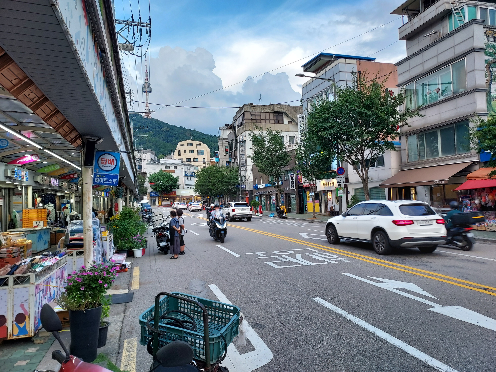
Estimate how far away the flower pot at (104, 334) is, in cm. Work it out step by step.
Edges: (105, 321), (99, 347)
Actual size: about 35.6 cm
Size in pixels = sqrt((105 - 99)^2 + (347 - 321)^2) = 27 px
Focal length: about 350 px
Distance = focal length * actual size / size in pixels = 350 * 35.6 / 27 = 461.5 cm
